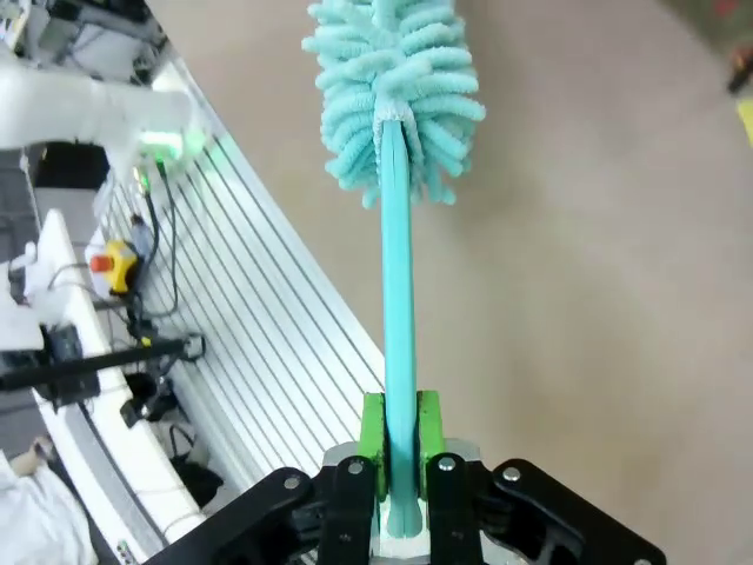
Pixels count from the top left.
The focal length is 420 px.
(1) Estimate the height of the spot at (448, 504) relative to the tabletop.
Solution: 10.3 in
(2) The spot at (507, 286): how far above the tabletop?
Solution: 0.0 in
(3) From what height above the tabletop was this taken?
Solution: 13.6 in
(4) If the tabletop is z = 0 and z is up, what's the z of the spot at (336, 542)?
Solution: 11.2 in
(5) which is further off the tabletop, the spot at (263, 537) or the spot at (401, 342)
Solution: the spot at (263, 537)
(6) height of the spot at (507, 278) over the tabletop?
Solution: 0.0 in
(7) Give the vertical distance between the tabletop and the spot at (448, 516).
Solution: 10.5 in
